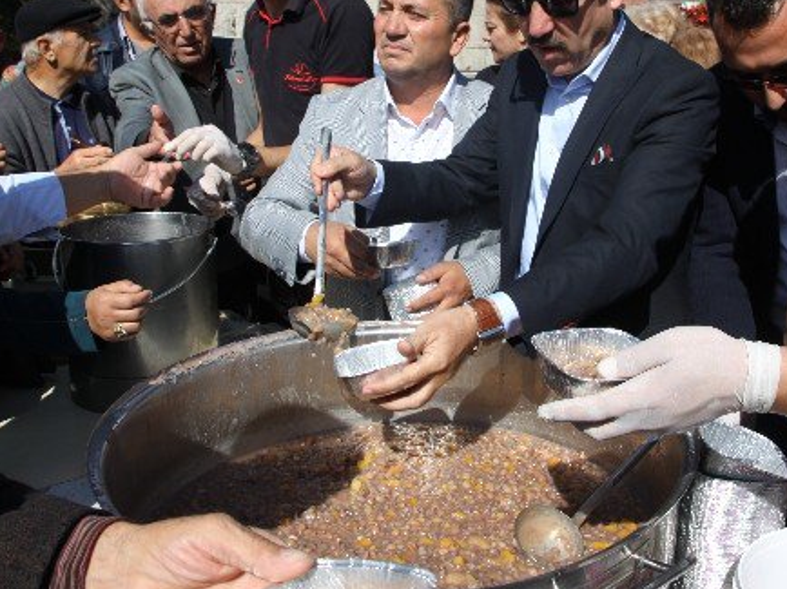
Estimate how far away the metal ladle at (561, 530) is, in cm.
145.2
